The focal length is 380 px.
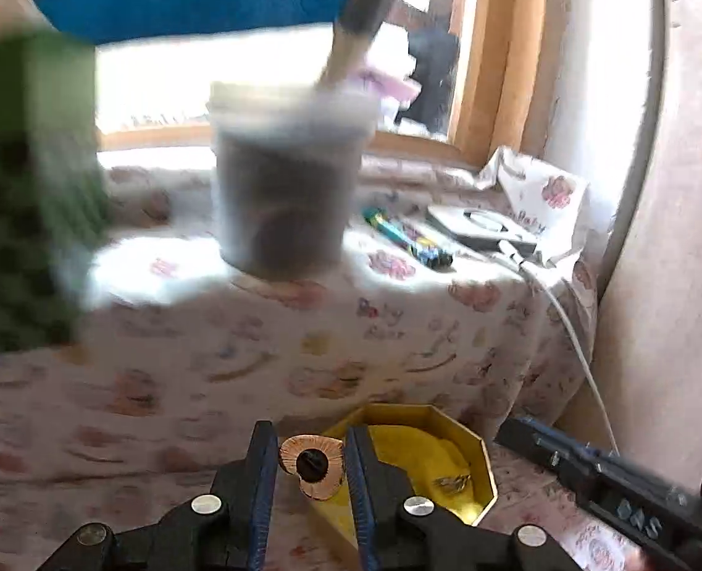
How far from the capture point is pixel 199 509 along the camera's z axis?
6.6cm

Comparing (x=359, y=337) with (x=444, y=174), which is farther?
(x=444, y=174)

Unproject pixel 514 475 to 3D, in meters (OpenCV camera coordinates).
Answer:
(0.153, 0.163, 0.288)

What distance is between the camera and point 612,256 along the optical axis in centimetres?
30.0

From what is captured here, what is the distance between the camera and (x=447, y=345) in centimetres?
25.0

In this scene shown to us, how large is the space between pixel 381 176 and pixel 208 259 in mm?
163

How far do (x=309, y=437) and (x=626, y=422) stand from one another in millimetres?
328

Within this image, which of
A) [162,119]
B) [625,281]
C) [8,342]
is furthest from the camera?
[625,281]

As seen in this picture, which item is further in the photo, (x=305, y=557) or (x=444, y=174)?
(x=444, y=174)

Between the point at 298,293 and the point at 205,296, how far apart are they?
0.156 feet

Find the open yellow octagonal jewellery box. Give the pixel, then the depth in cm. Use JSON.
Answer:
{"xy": [485, 467], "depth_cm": 21.9}

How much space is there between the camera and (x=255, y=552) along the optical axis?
6.1 centimetres

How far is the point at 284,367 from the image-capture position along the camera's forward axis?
212 millimetres

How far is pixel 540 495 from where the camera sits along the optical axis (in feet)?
0.874

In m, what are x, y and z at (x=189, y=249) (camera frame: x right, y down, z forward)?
(-0.094, -0.023, 0.208)

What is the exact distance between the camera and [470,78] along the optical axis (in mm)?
341

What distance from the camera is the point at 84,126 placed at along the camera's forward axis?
5.90 inches

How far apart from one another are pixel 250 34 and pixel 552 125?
0.318 meters
